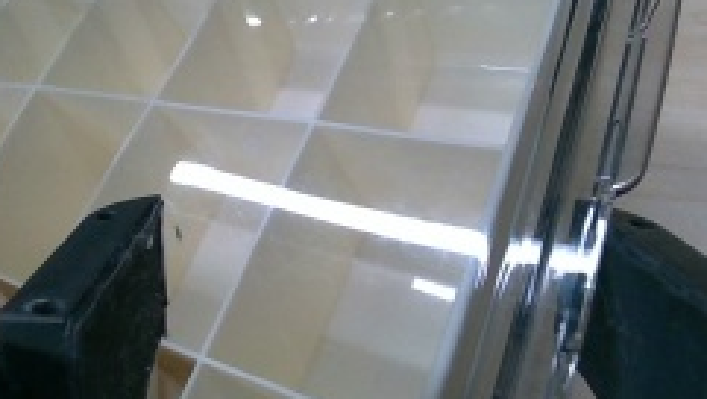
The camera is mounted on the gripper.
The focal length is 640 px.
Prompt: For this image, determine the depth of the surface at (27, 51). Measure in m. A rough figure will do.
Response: around 0.26 m

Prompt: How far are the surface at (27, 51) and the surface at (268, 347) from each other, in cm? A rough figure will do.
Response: around 18 cm

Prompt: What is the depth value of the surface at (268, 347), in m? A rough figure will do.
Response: around 0.16 m

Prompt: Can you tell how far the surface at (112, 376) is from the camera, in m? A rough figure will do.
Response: around 0.08 m

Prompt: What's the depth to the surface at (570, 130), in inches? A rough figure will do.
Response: around 5 in

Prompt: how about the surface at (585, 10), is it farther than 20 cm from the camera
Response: no

